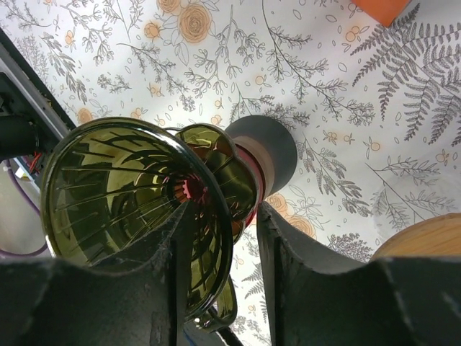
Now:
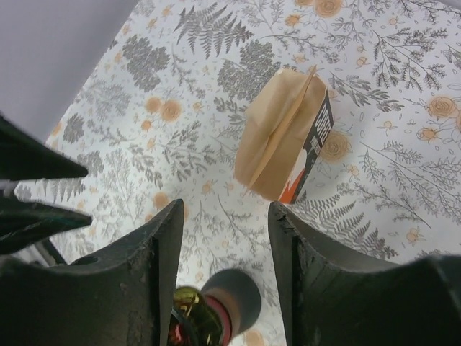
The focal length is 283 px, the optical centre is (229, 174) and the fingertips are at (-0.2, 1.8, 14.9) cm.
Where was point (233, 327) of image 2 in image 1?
[265, 189]
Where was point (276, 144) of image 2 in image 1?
out of view
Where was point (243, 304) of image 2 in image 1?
[278, 162]
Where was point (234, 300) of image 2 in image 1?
[269, 153]
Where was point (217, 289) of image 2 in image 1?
[247, 136]
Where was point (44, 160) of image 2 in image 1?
out of view
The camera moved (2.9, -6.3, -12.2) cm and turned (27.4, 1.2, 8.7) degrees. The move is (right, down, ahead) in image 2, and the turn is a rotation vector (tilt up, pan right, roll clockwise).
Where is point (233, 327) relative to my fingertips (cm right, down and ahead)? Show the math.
Match in image 1: (265, 189)
Lens distortion: small
Without the rotation = (265, 189) rotated by (-27.4, -1.2, -8.7) degrees = (277, 333)
Parallax in x = 277 - 233 = 44 px
Pixels from centre = 277 - 229 = 48 px
Depth = (focal length * move right - pixels from centre * move ahead) / parallax = (283 * 2.9 - 48 * (-12.2)) / 44 = (820.7 - (-585.6)) / 44 = 1406.3 / 44 = 32.0 cm
Right of the camera: about 0.5 cm
Down from the camera: about 17.5 cm
From the fingertips = (right, down, depth) - fingertips = (0.5, 17.5, 32.0) - (-0.2, 1.8, 14.9) = (0.7, 15.7, 17.1) cm
Is that point where the fingertips would close? no
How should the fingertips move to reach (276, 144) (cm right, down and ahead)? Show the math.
Match in image 1: out of view, so can't triangulate
Depth: about 29.0 cm
Right of the camera = (x - centre x) * depth / focal length = (276 - 229) * 29.0 / 283 = 4.8 cm
Down from the camera = (y - centre y) * depth / focal length = (144 - 174) * 29.0 / 283 = -3.1 cm
From the fingertips = (right, down, depth) - fingertips = (4.8, -3.1, 29.0) - (-0.2, 1.8, 14.9) = (5.0, -4.9, 14.1) cm
Is that point where the fingertips would close? no
